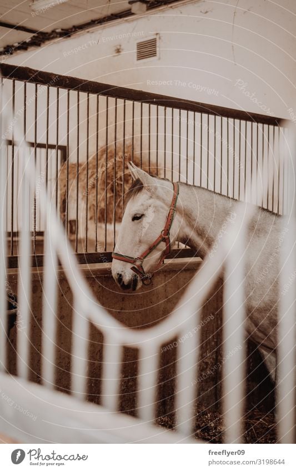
The range from the camera to the white horse @ column 201, row 238 is 3.71 metres.
